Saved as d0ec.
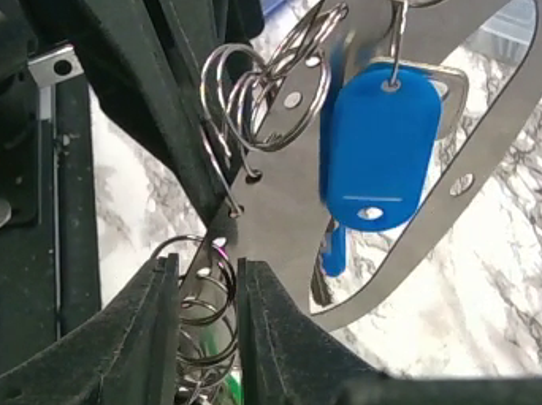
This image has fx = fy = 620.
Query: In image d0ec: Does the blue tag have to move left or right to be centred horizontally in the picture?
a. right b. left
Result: b
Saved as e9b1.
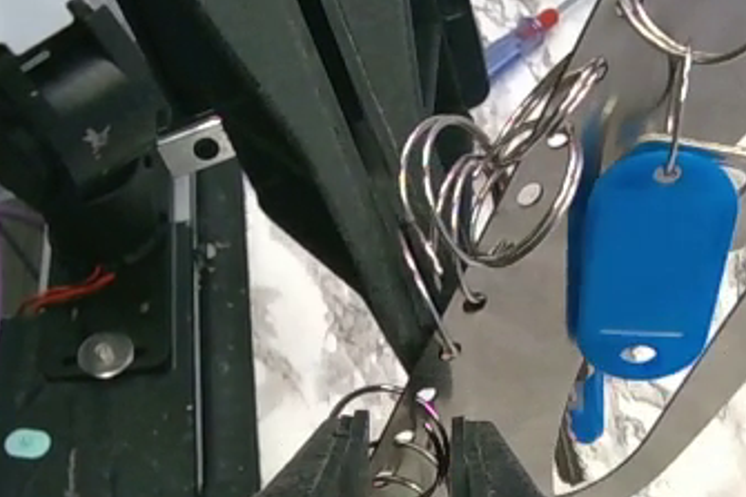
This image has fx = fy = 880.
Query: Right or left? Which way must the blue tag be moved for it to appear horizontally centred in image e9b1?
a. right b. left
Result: b
